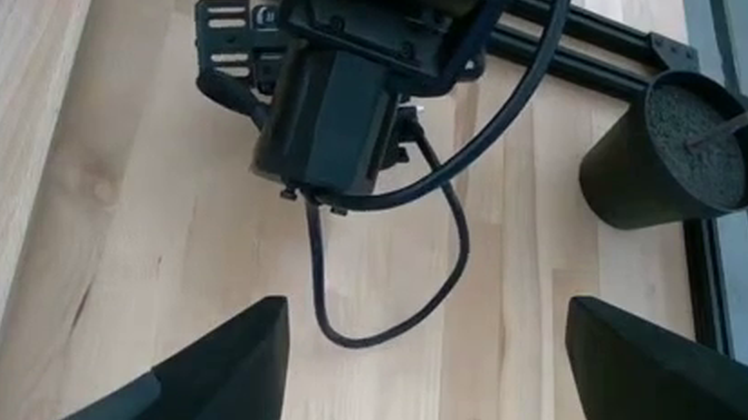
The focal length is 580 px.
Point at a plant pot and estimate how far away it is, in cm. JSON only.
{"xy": [642, 194], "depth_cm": 45.8}
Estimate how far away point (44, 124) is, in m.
0.333
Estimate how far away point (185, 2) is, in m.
0.444
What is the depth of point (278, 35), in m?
0.358
